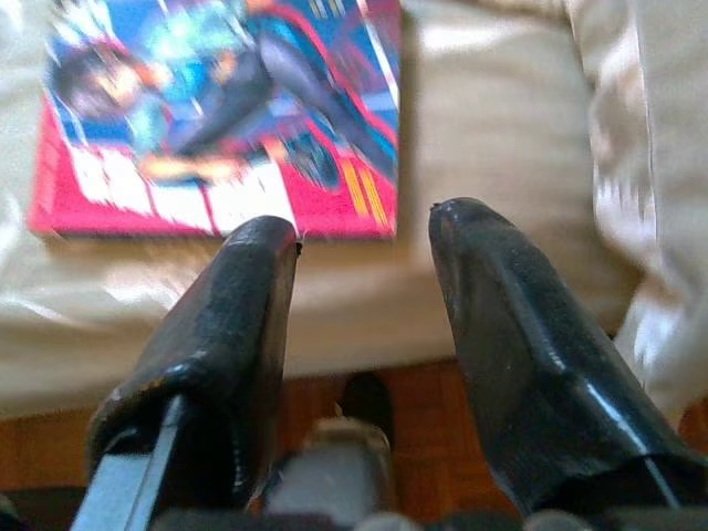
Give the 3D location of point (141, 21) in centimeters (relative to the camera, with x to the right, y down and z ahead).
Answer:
(-11.9, -13.9, 25.0)

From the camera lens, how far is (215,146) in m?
0.232

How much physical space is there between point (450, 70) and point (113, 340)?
0.246m

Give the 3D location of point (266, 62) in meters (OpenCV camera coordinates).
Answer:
(-0.045, -0.109, 0.236)

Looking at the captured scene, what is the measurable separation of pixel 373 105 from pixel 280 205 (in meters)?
0.073

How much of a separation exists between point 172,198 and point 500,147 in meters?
0.178

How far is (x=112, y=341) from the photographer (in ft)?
0.828

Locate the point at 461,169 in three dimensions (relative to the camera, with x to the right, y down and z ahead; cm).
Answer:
(6.0, -4.9, 23.3)

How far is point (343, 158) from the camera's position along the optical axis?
0.742 feet

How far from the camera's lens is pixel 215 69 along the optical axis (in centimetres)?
23.9

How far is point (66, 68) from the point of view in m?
0.249

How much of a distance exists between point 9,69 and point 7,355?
16.8 centimetres

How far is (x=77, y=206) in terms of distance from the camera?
235 mm

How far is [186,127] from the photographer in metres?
0.235

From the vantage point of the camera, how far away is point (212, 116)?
0.234m

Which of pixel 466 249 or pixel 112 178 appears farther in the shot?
pixel 112 178

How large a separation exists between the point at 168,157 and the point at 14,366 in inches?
6.29

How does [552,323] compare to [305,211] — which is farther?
[305,211]

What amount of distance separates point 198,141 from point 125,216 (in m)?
0.056

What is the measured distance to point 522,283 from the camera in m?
0.064
